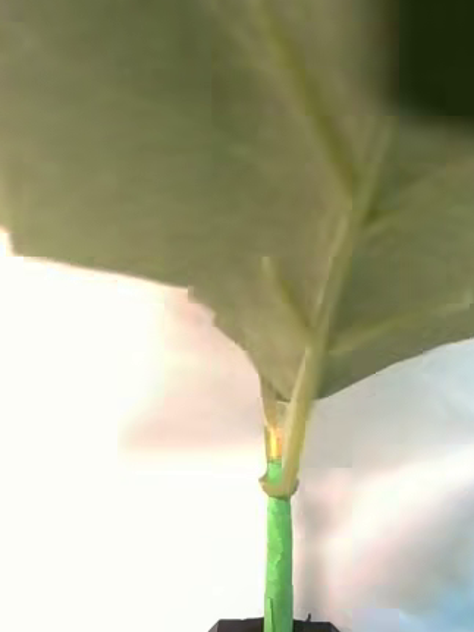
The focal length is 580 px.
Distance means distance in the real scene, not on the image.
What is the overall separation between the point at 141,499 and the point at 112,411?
0.71 inches

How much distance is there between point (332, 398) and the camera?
0.116 m

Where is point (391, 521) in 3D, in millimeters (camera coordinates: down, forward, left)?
(42, 114, -32)

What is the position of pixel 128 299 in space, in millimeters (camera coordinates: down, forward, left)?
(-3, 115, 21)

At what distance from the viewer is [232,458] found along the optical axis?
0.370 ft

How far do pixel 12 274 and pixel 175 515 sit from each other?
56 millimetres

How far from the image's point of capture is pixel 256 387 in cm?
11.4

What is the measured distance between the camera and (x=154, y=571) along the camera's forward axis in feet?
0.357

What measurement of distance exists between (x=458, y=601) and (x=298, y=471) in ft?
0.143

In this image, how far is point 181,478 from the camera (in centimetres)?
11.2

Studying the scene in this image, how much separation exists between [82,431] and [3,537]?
24 mm

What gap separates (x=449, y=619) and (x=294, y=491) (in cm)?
4.3

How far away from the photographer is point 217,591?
0.109 meters

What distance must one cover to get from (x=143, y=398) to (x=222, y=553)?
34mm

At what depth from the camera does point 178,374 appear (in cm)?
11.5

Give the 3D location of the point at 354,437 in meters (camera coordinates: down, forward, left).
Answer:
(0.025, 0.116, -0.024)

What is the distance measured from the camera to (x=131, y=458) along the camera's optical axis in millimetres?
112

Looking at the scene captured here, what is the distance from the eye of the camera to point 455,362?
0.119 meters
